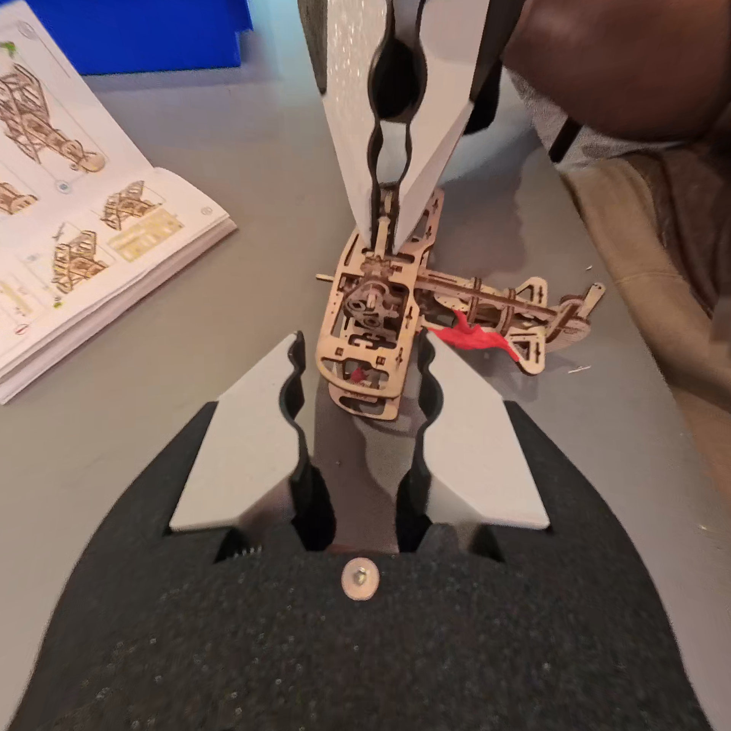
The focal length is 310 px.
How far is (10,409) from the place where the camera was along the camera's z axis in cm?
16.2

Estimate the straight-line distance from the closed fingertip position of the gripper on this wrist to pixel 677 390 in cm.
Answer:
21.3

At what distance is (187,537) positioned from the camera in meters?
0.059

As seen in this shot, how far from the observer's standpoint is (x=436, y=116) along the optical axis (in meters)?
0.126

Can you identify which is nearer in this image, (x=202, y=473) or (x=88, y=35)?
(x=202, y=473)

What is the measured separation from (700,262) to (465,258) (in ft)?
0.627

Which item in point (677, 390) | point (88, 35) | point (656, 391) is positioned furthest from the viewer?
point (88, 35)

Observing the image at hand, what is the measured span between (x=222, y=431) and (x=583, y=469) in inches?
6.88

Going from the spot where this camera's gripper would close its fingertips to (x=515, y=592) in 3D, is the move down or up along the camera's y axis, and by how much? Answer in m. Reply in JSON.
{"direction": "down", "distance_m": 0.050}

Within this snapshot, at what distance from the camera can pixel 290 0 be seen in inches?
13.59

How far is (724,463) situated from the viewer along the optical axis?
178 mm

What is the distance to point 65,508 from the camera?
14.5 centimetres

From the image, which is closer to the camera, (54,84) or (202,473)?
(202,473)

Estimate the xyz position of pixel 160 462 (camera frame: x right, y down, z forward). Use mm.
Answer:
(-49, 23, 73)

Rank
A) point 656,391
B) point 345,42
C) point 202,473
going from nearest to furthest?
point 202,473 → point 345,42 → point 656,391

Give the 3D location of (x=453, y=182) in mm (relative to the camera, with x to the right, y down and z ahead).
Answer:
(69, -143, 240)

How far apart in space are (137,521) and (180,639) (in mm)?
28

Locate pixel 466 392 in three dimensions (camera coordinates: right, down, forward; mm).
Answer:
(32, 8, 97)

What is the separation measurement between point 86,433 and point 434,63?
23.5cm

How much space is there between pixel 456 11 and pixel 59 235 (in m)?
0.246

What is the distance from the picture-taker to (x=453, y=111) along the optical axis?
12.5cm

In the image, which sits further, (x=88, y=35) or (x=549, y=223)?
(x=88, y=35)

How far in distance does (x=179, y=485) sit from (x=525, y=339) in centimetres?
15.3

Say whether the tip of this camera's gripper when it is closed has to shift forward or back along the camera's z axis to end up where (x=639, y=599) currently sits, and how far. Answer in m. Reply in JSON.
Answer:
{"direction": "back", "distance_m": 0.102}

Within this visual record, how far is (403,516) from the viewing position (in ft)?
0.488

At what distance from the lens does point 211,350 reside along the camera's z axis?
179 millimetres

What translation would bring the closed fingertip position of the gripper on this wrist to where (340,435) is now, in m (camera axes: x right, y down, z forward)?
(-0.013, 0.052, 0.010)
